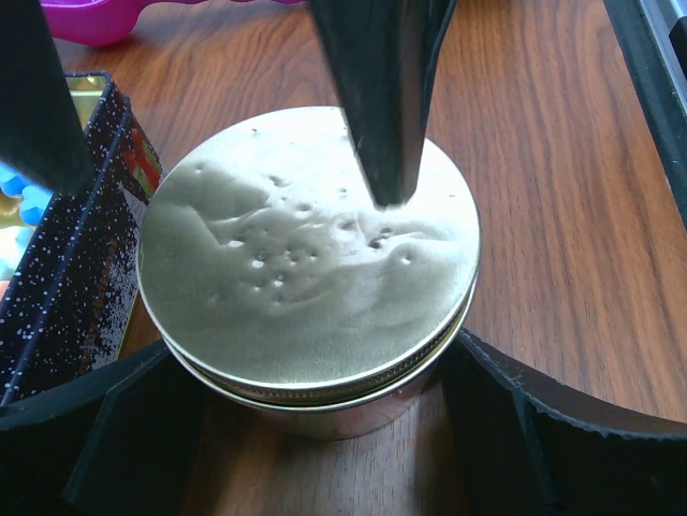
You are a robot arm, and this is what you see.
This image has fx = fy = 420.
- distance from camera to the point at (228,413): 14 cm.
- camera depth of the point at (195,108): 22 cm.
- camera range to the point at (614,180): 19 cm.
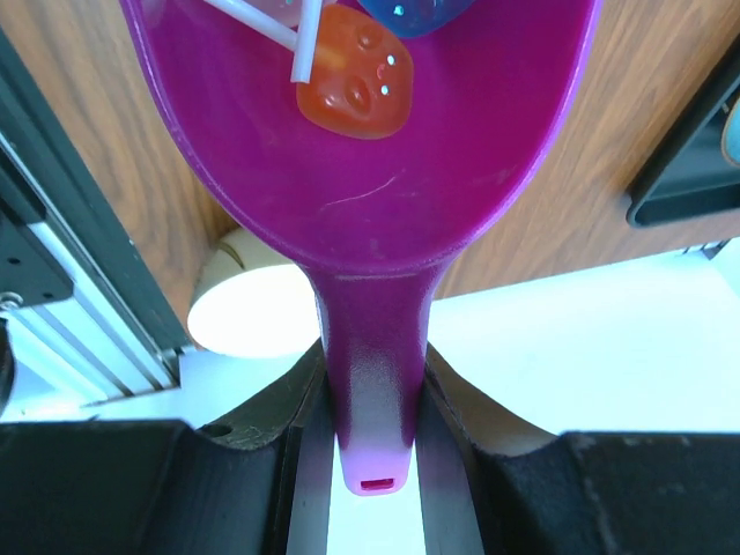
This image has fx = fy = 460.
- distance from camera to the point at (158,193): 28 cm.
- camera depth of the point at (375,451): 12 cm.
- camera range to the point at (7,261): 28 cm.
